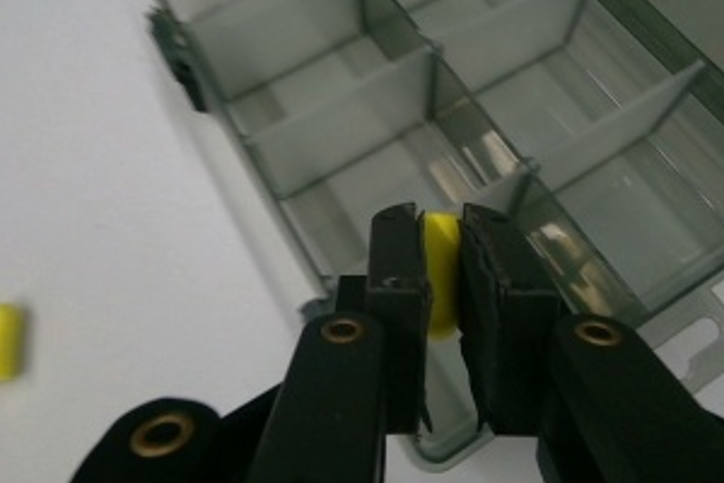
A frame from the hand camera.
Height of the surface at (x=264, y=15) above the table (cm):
3.4
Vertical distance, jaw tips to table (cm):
6.4
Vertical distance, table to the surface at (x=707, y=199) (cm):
0.0
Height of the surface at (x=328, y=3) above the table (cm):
2.6
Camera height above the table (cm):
17.1
